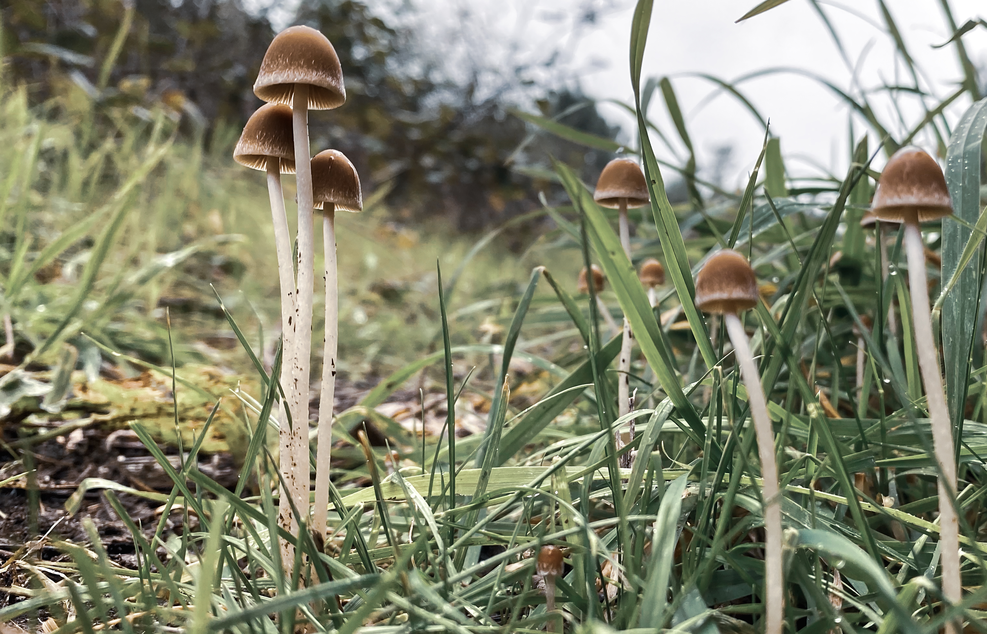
Please tell me the depth of the mushroom cluster as seen from the camera. Answer in metres. A rough figure will do. Number only.
Answer: 0.16
The thin white stem near (302, 313) is how far from the camera? Answer in metres. A rough figure will do. Number only.
Answer: 0.15
Let me know the depth of the brown mushroom cap near (301, 69). Answer in metres. A rough figure will do. Number only.
Answer: 0.14
What is the true length of the thin white stem near (302, 313), not its size in pixels? Answer in metres. A rough figure will do. Number only.
Answer: 0.09
